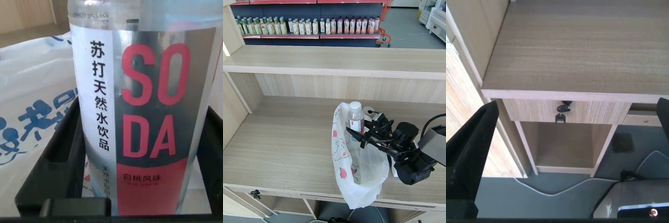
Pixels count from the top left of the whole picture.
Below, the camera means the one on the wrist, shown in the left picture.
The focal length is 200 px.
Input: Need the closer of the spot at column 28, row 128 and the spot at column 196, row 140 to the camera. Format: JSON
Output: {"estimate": "spot at column 196, row 140"}
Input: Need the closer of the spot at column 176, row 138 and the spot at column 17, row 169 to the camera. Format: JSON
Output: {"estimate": "spot at column 176, row 138"}
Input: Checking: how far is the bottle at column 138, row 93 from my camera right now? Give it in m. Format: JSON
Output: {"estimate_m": 0.065}
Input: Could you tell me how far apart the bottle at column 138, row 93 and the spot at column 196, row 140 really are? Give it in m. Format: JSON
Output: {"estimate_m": 0.038}
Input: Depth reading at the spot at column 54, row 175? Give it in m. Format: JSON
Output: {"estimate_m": 0.074}
